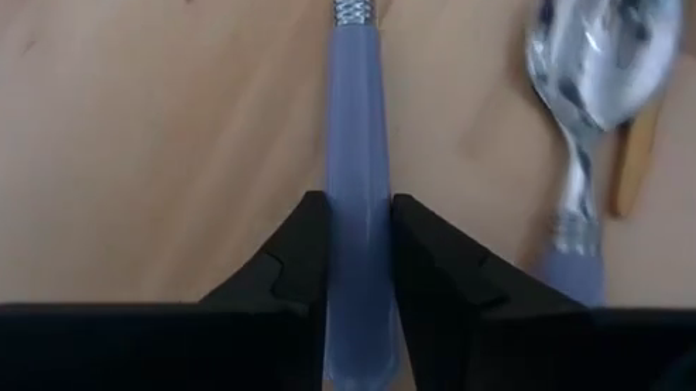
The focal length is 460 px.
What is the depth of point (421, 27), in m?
0.11
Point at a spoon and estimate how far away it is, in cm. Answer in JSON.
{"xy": [602, 47], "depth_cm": 10.2}
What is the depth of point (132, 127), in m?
0.11
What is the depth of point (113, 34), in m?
0.11
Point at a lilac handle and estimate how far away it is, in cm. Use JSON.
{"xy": [571, 271], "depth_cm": 9.7}
